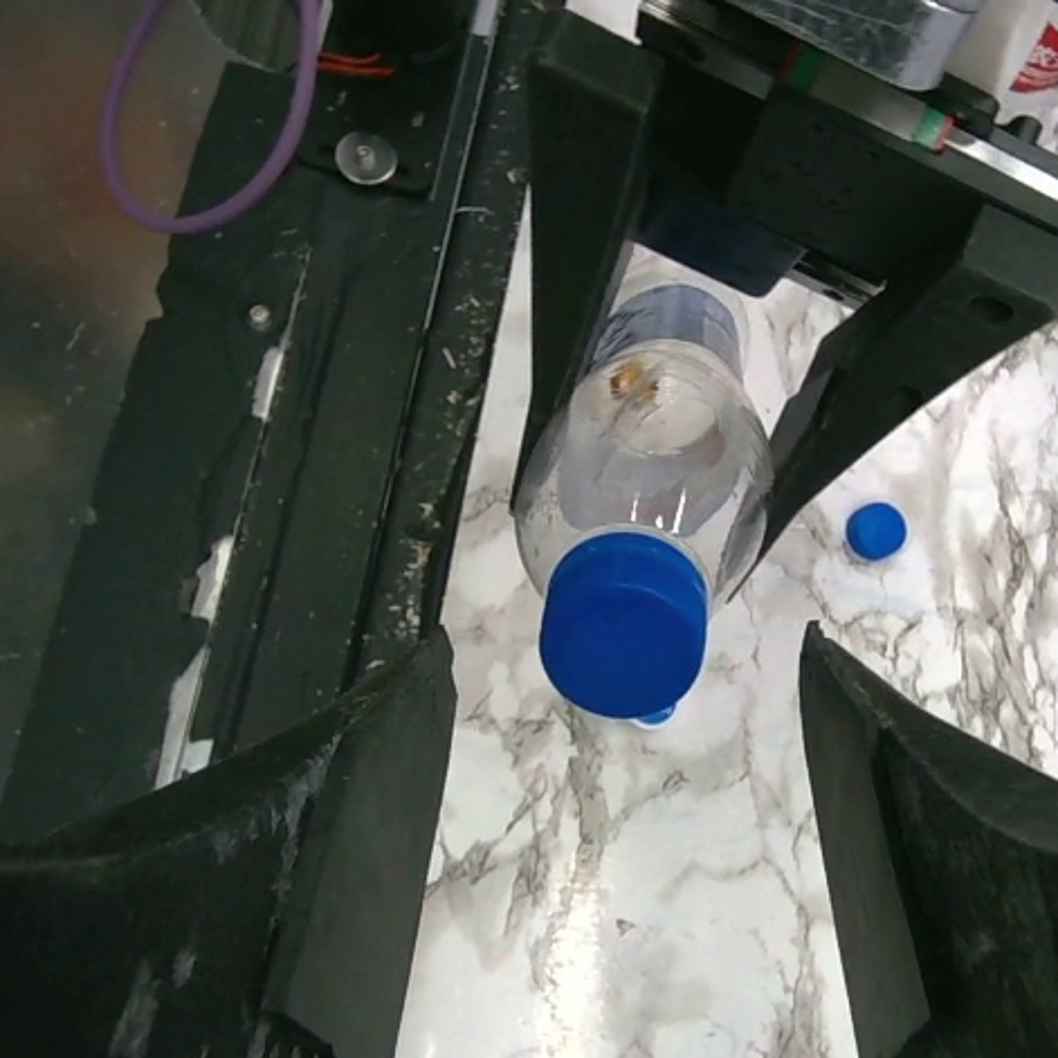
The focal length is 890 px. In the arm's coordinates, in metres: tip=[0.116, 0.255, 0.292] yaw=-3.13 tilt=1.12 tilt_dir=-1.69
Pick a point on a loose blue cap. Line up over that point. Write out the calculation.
Loose blue cap: at (877, 533)
Where the gripper would land: (619, 663)
Offset right in the picture ≈ 0.195 m
Offset up in the picture ≈ 0.097 m
Picture right, in the arm's axes = (cos(yaw), sin(yaw)) = (cos(-3.13), sin(-3.13)) = (-1.000, -0.012)
Picture up, in the arm's axes = (-sin(yaw), cos(yaw)) = (0.012, -1.000)
Move = offset right * picture right + offset up * picture up = 0.195 * (-1.000, -0.012) + 0.097 * (0.012, -1.000) = (-0.194, -0.099) m
New position = tip + move = (0.116, 0.255) + (-0.194, -0.099) = (-0.078, 0.156) m
Length of the move = sqrt((-0.194)^2 + (-0.099)^2) = 0.218 m
Lined up before the move (within 0.02 m)? 0.218 >= 0.02, so no
